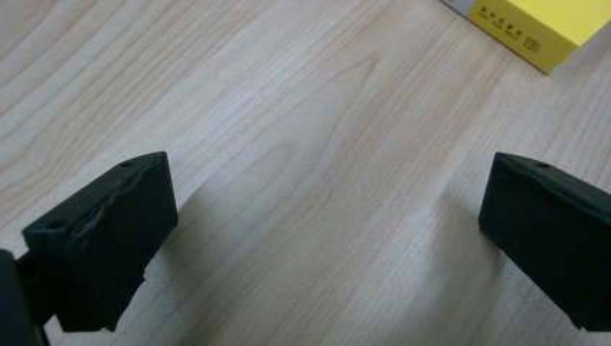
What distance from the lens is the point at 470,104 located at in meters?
0.11

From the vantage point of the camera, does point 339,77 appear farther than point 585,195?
Yes

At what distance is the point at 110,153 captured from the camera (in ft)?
0.34

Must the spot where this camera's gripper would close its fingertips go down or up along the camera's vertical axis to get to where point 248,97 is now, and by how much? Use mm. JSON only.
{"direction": "up", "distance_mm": 35}

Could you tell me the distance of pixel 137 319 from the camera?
85mm

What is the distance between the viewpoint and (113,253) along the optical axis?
0.06 metres

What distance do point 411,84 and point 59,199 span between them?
12.5 cm

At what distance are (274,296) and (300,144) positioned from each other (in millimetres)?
48

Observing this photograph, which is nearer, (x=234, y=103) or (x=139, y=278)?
(x=139, y=278)

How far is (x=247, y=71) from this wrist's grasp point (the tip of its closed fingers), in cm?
5.5

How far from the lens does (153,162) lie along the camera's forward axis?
7.6 centimetres

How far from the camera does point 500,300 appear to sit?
8.7 cm

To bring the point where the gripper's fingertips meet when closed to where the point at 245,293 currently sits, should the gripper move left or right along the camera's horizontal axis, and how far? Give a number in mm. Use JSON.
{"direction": "left", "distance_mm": 26}

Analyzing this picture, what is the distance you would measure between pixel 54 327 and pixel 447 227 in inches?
4.29

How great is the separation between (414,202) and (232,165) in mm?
59

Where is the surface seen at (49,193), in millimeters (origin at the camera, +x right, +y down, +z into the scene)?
(-81, 7, 98)

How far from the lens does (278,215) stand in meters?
0.10

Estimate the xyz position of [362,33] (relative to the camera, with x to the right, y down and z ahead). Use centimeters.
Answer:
(2.3, -5.6, 12.4)

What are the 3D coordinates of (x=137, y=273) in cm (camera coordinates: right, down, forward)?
(-3.6, 2.2, 6.7)

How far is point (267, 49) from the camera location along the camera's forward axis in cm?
12.1

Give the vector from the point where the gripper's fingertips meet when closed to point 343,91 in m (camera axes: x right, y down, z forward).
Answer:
(0.004, -0.037, 0.000)

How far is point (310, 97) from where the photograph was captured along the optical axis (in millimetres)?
113

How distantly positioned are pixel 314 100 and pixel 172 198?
5.8 cm

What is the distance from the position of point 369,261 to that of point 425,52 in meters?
0.08

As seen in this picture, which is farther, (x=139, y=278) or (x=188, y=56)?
(x=188, y=56)
